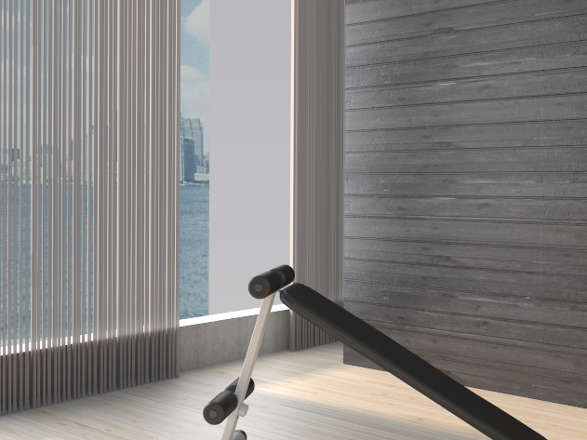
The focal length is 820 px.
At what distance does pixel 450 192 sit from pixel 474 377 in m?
0.99

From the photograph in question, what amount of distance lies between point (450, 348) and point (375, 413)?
30.2 inches

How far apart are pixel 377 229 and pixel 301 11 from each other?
1.55m

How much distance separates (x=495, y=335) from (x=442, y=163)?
95cm

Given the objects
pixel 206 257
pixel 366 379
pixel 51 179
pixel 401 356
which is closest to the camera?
pixel 401 356

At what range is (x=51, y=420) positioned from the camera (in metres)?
3.78

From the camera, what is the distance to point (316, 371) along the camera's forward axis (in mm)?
4752

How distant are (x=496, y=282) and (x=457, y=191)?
0.53 m

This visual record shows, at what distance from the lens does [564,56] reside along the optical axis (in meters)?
3.97

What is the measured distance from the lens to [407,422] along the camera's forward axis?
373 centimetres

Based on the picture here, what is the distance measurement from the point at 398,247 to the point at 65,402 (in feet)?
6.37

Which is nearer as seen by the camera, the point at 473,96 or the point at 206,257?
the point at 473,96

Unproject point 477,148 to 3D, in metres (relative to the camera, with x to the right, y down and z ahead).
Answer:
(0.97, -0.38, 4.31)

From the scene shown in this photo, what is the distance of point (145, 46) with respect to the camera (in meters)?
4.43

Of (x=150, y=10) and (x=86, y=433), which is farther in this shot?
(x=150, y=10)

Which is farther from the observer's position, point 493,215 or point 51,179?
point 493,215

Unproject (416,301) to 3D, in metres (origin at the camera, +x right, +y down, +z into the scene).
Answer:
(0.69, 0.46, 4.59)

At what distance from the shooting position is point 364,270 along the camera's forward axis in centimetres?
484

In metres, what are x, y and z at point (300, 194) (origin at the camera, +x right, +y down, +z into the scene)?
(0.04, -0.16, 5.33)

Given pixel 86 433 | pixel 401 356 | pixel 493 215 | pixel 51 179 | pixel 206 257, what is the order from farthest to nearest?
pixel 206 257 > pixel 493 215 > pixel 51 179 > pixel 86 433 > pixel 401 356

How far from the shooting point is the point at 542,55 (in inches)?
159

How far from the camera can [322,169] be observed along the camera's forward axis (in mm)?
5466

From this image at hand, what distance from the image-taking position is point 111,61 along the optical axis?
422 centimetres
